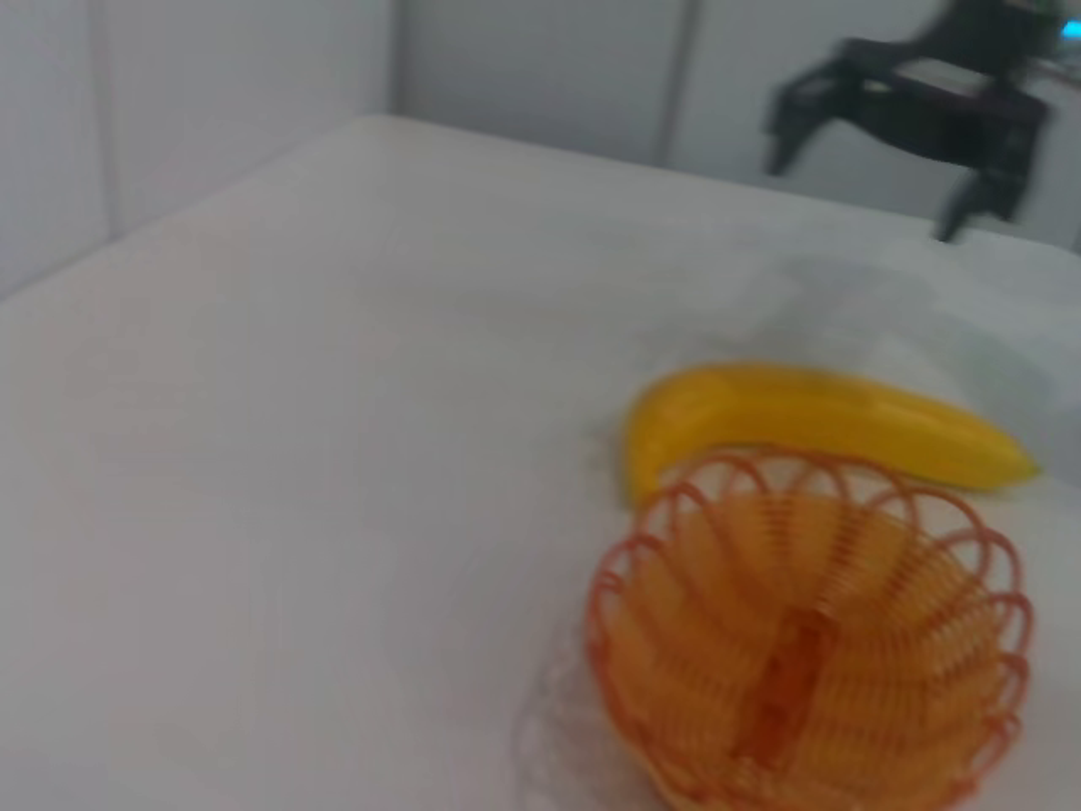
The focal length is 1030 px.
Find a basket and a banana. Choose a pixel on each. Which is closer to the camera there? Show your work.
Basket: at (613, 609), depth ≈ 31.5 cm
Banana: at (811, 414), depth ≈ 45.0 cm
Comparison: 31.5 < 45.0
Closer to the camera: basket
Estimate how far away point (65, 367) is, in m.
0.48
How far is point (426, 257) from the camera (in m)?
0.62
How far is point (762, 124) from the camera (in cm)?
78.7
